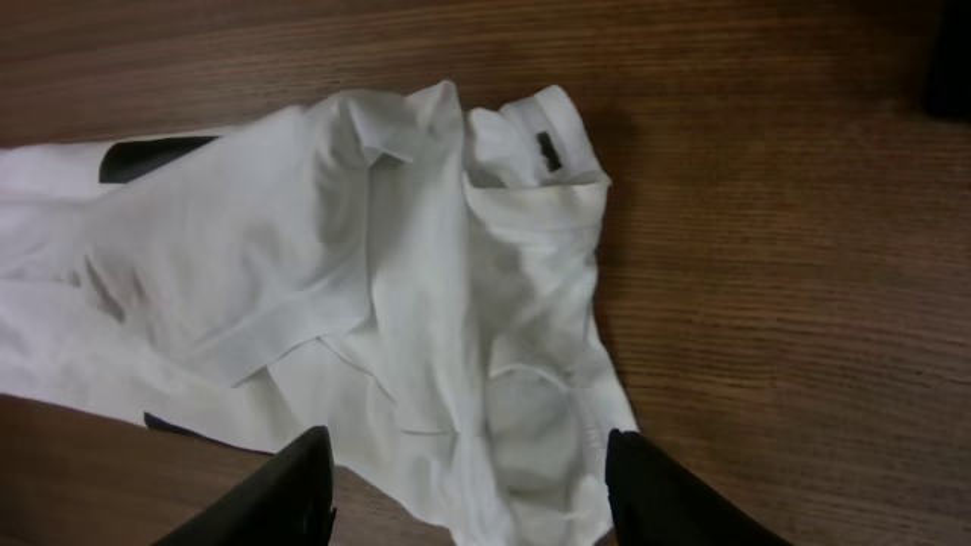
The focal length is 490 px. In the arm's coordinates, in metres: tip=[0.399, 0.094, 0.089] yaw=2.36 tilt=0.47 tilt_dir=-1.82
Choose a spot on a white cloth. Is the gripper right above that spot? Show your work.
White cloth: at (331, 278)
Spot straight below the gripper: (539, 364)
Gap right in the picture ~ -0.072 m
Gap up in the picture ~ 0.030 m
Picture right, in the arm's axes = (cos(yaw), sin(yaw)) = (cos(2.36), sin(2.36)) = (-0.710, 0.704)
Picture up, in the arm's axes = (-sin(yaw), cos(yaw)) = (-0.704, -0.710)
Move = gap right * picture right + gap up * picture up = -0.072 * (-0.710, 0.704) + 0.030 * (-0.704, -0.710) = (0.030, -0.072) m
New position = tip + move = (0.399, 0.094) + (0.030, -0.072) = (0.429, 0.022) m
Distance to move = sqrt(0.030**2 + (-0.072)**2) = 0.078 m
Lined up (within 0.02 m)? 0.078 >= 0.02, so no
